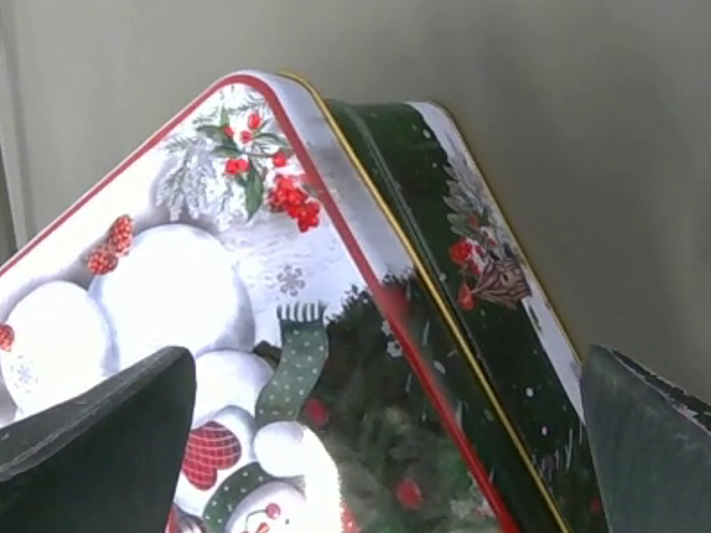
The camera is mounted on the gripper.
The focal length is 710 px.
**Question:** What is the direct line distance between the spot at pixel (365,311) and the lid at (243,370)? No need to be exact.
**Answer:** 33 mm

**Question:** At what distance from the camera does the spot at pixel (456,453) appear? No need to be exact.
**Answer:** 143 mm

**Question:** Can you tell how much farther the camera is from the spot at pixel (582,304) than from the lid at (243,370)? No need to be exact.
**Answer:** 38 mm

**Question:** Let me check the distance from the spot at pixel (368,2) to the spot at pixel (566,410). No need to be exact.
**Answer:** 138 mm

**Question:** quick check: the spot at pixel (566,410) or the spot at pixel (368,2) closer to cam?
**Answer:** the spot at pixel (566,410)

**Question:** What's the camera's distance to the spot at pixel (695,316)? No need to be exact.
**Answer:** 173 mm

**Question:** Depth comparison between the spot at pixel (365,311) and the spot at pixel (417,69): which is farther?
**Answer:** the spot at pixel (417,69)

